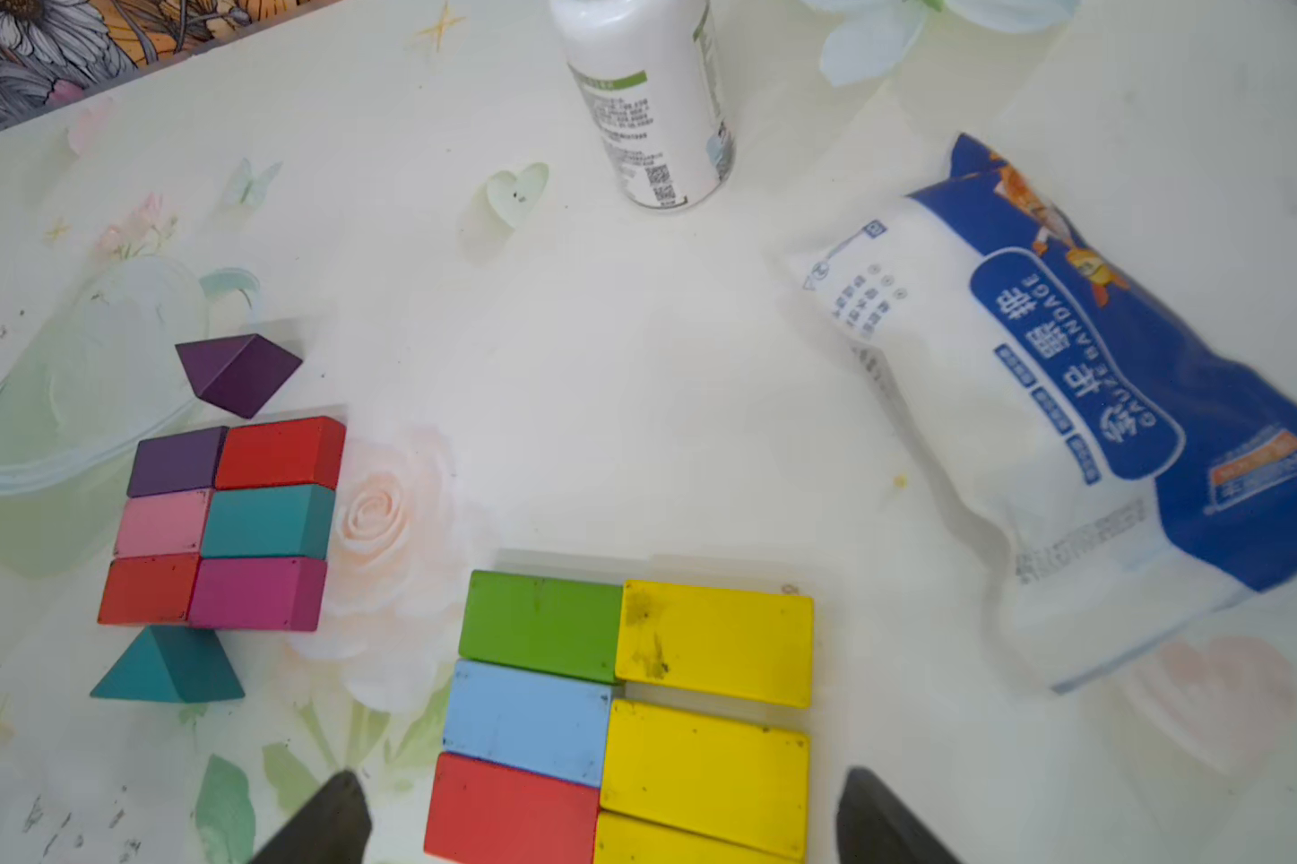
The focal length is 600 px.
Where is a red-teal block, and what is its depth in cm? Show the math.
Position in the image: (223, 524)
Opposite edges: (267, 557), (268, 488)
Size in pixels = √((268 - 267)² + (557 - 488)²) = 69 px
True size ≈ 2.9 cm
Distance from the camera = focal length · true size / size in pixels = 600 · 2.9 / 69 = 25.2 cm
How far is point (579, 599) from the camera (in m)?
0.209
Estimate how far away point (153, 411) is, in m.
0.345
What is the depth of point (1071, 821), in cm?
15.9
